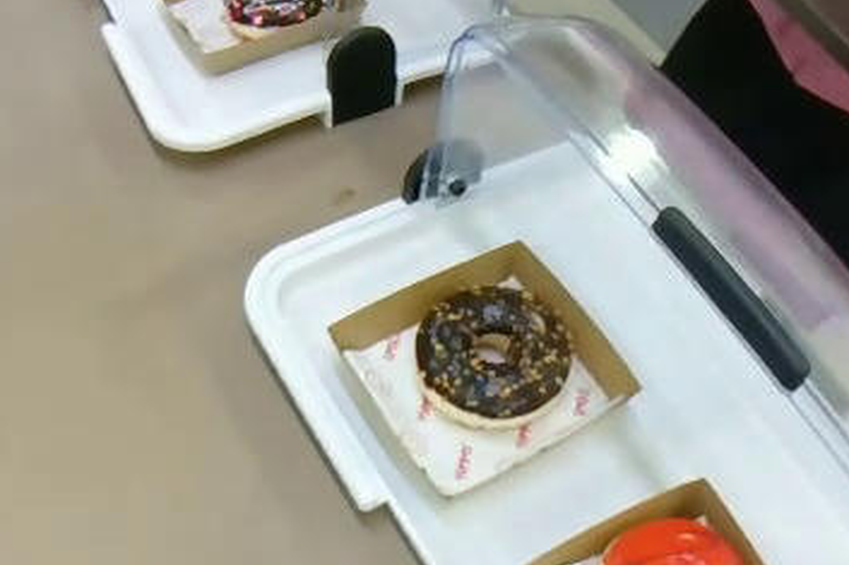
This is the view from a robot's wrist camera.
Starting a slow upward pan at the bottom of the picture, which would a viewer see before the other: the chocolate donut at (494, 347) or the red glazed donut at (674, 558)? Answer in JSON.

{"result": "the red glazed donut"}

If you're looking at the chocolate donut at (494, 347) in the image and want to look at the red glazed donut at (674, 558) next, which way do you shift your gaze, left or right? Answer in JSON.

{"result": "right"}

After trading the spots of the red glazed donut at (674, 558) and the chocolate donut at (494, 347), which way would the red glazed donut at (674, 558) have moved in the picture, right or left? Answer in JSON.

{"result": "left"}

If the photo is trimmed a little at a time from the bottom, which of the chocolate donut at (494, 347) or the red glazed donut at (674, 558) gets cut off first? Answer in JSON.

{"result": "the red glazed donut"}

